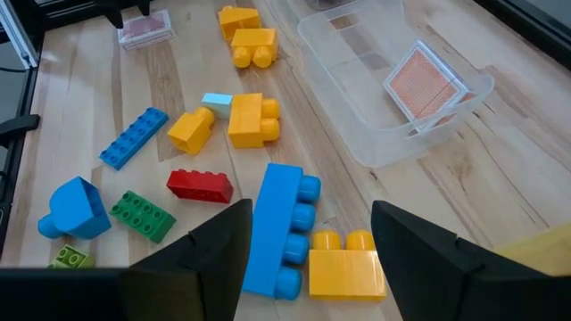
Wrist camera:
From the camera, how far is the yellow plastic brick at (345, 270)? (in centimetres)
The yellow plastic brick at (345, 270) sits about 24.8 centimetres away.
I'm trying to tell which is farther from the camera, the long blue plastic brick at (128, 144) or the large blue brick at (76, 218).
The long blue plastic brick lies farther out.
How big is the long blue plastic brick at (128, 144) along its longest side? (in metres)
I make the long blue plastic brick at (128, 144) about 0.095 metres.
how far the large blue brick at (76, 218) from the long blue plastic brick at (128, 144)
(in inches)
Estimated: 4.4 inches.
